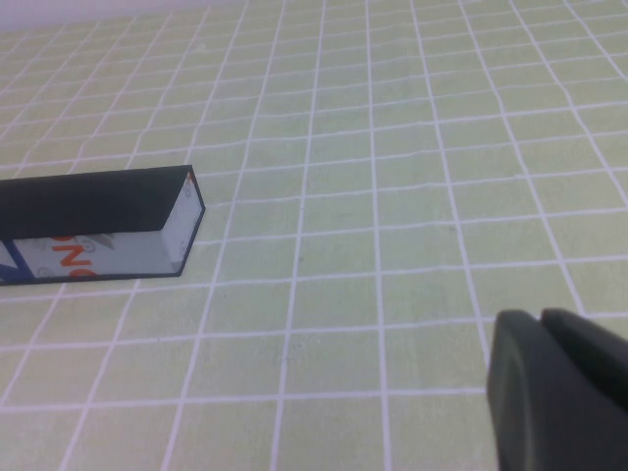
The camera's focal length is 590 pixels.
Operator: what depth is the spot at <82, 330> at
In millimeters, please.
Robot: Its depth is about 333 mm.
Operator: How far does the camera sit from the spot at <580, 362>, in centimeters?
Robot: 9.4 cm from the camera.
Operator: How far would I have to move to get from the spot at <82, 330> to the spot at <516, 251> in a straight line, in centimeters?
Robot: About 24.3 cm.
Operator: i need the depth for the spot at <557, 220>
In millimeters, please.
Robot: About 340 mm from the camera.
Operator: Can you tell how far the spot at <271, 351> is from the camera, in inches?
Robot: Close to 11.9 in.
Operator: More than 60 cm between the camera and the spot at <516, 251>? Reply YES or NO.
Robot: NO
